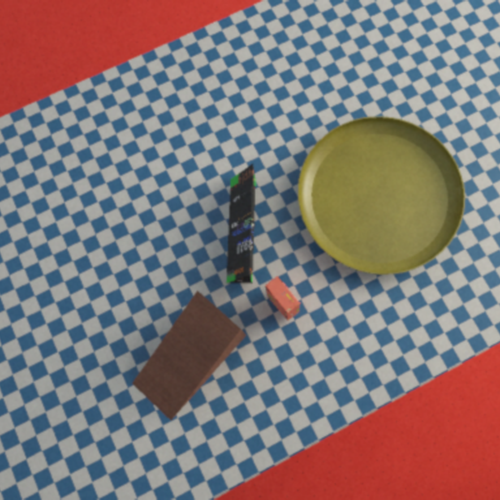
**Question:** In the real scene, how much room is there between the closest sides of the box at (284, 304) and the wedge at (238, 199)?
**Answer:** 2.5cm.

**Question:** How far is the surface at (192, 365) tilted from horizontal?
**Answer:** 29°.

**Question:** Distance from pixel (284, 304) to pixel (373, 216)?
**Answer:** 18.0cm.

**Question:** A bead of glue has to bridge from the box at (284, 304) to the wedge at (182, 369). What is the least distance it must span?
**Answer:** 5.0cm.

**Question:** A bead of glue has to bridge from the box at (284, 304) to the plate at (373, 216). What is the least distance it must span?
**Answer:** 7.0cm.

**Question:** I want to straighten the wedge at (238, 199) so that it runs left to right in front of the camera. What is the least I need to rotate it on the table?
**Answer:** 88°.

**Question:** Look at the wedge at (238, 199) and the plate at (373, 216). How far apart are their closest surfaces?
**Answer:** 5.5cm.

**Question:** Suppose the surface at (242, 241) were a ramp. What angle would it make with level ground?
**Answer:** 58°.

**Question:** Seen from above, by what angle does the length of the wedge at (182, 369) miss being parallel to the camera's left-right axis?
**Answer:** 48°.

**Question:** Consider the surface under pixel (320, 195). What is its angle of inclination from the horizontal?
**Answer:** 0°.

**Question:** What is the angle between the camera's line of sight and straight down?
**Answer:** 15°.

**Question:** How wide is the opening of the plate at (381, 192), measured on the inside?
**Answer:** 20.8cm.

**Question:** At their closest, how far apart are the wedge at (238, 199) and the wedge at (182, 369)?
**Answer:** 3.2cm.

